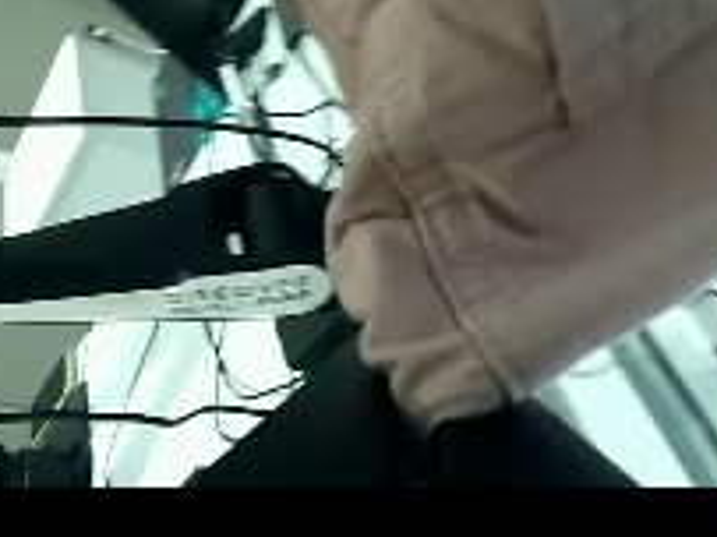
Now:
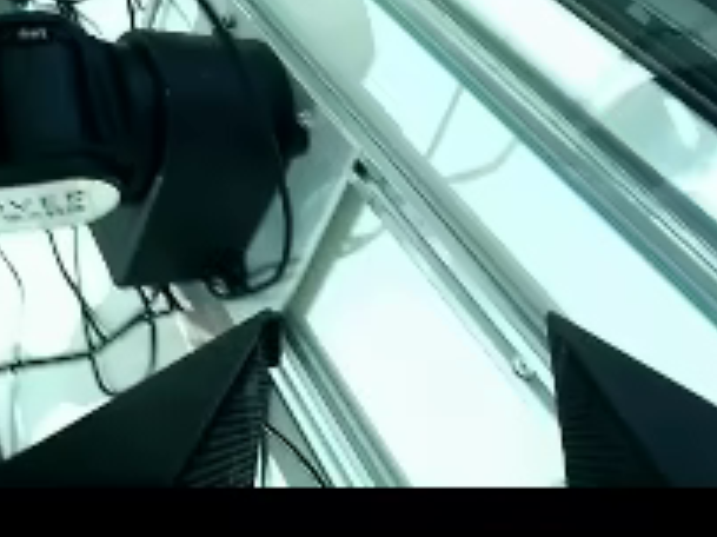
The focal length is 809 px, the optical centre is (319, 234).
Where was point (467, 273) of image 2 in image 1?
hidden
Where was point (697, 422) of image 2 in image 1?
on the gripper
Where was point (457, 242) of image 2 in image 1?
hidden
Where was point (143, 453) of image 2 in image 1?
on the gripper
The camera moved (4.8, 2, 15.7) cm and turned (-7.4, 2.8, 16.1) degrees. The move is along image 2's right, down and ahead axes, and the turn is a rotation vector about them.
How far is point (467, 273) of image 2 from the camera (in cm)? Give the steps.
Same point in image 1: hidden, so can't triangulate
Depth by eye ~ 37.2 cm
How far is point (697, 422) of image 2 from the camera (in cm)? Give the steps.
Same point in image 1: it moves with the camera, so can't triangulate
Depth by eye ~ 11.4 cm
